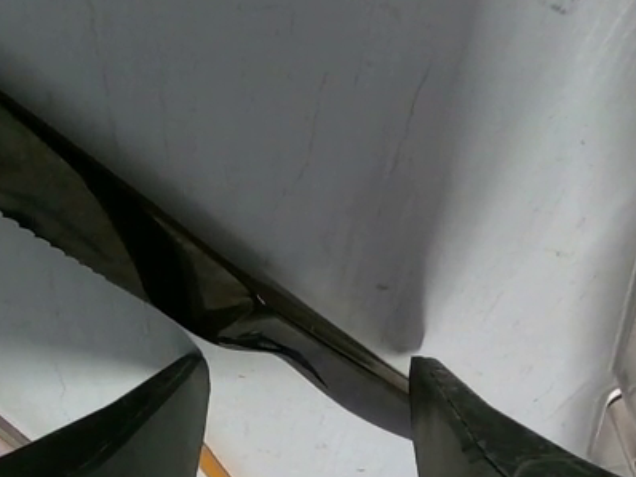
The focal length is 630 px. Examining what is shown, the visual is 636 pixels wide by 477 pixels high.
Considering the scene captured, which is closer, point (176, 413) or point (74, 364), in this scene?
point (176, 413)

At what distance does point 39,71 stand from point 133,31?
0.014m

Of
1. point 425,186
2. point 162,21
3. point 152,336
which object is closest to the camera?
point 162,21

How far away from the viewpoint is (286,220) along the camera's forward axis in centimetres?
11.2

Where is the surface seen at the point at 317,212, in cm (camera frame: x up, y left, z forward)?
(0.4, 0.0, 11.1)

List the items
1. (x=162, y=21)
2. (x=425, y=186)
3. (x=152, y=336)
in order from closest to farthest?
(x=162, y=21)
(x=425, y=186)
(x=152, y=336)

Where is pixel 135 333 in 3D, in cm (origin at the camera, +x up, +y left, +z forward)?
(-2.1, 3.9, 13.4)

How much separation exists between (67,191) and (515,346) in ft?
0.371

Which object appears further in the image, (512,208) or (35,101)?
(512,208)

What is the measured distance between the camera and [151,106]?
9.0 cm

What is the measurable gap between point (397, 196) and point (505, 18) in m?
0.035

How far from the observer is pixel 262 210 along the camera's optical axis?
4.30 inches

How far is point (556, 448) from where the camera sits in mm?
87

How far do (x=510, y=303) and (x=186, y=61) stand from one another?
91 millimetres

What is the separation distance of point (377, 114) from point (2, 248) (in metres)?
0.068

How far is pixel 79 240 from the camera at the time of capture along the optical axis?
104mm

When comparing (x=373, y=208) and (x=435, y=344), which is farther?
(x=435, y=344)

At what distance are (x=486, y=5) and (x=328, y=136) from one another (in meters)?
0.029

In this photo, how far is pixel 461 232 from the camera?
4.71 inches

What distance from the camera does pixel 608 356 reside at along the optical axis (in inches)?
6.60

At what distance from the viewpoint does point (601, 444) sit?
205 millimetres

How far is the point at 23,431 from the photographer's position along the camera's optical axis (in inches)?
6.52

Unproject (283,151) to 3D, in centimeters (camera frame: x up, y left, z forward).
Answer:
(1.3, 0.5, 9.9)
